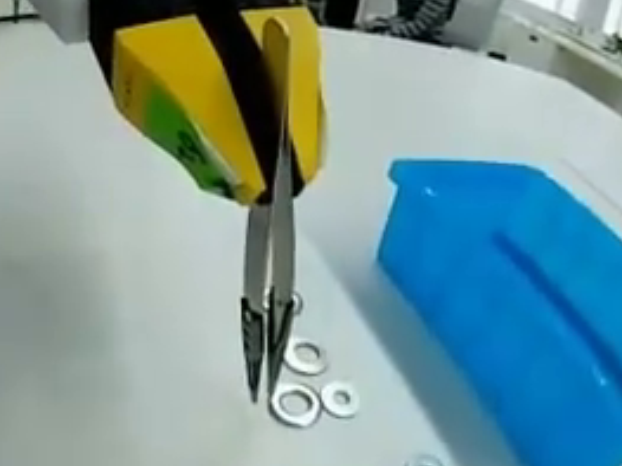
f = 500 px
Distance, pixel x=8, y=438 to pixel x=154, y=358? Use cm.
6.2 cm

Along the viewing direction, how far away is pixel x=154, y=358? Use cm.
17.3 cm

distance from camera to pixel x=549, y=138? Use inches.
22.4 in

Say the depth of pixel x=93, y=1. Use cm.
10.5 cm

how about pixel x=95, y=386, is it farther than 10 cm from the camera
yep

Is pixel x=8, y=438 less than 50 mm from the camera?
nope

